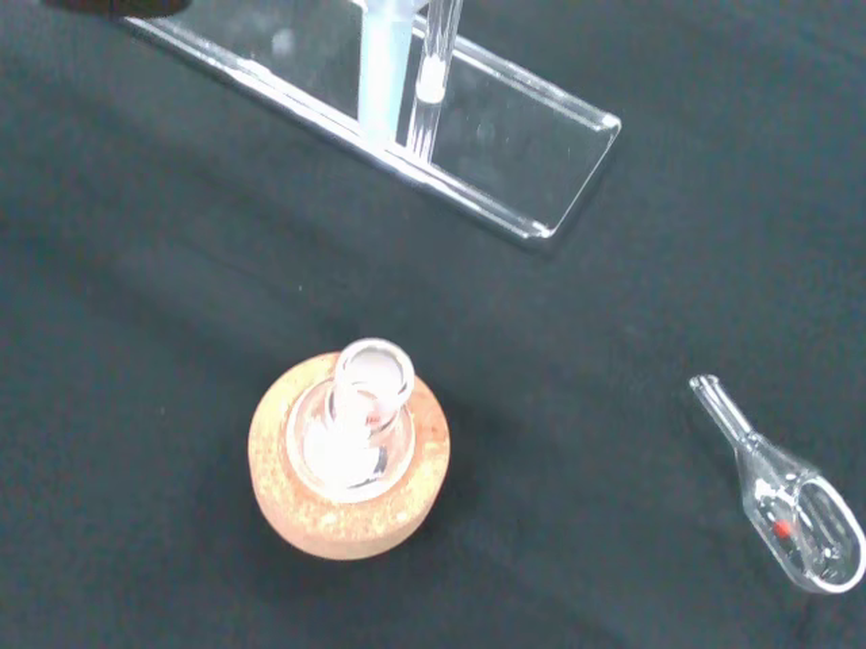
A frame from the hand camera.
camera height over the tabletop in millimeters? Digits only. 336
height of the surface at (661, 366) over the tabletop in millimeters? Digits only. 0
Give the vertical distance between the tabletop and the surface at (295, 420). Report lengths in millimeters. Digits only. 34
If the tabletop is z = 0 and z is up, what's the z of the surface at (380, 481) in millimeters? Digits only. 32
